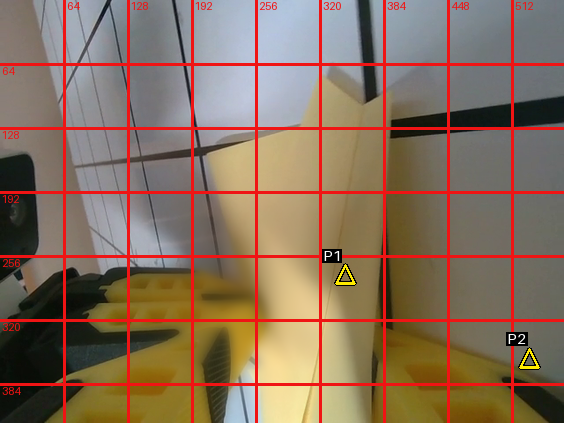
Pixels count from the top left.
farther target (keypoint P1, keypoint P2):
Keypoint P1
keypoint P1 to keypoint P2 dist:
0.042 metres
